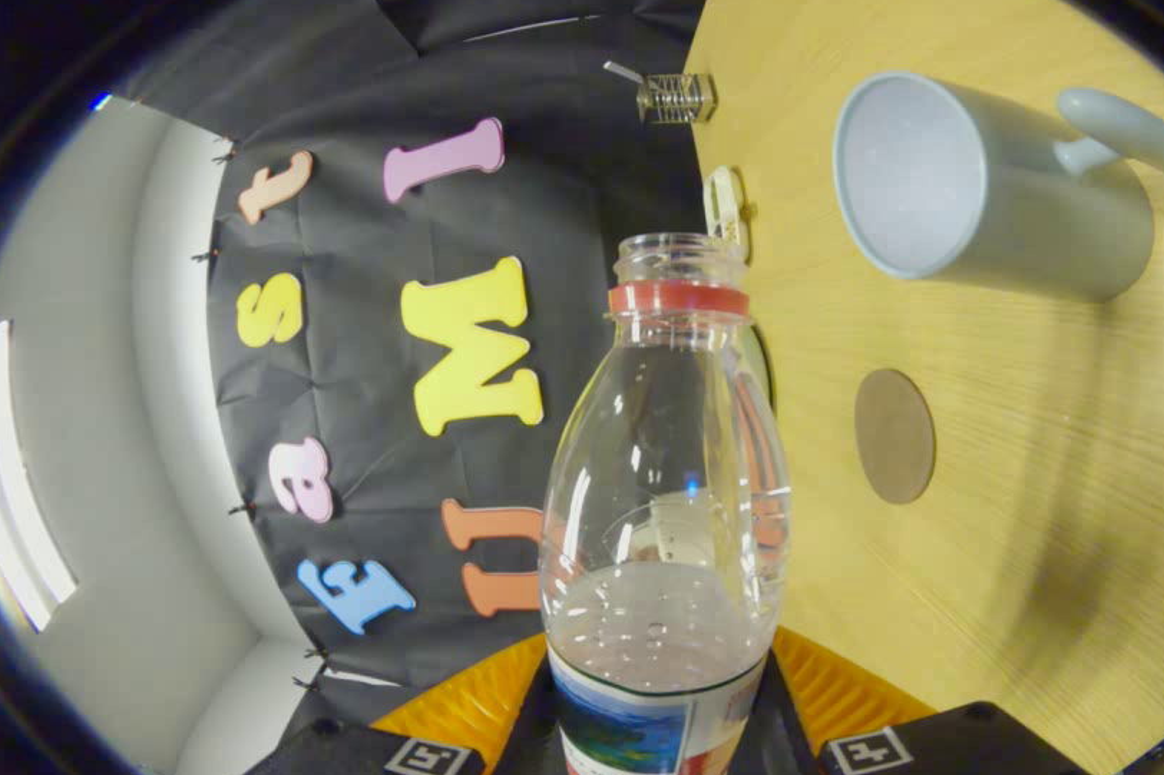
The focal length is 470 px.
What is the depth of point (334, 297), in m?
0.869
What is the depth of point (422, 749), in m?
0.067
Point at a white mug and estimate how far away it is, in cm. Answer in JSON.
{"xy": [988, 201], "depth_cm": 7.3}
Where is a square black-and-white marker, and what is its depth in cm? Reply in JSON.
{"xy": [867, 752], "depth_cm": 6.4}
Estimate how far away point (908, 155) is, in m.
0.103
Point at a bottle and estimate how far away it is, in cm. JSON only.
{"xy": [664, 537], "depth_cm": 9.7}
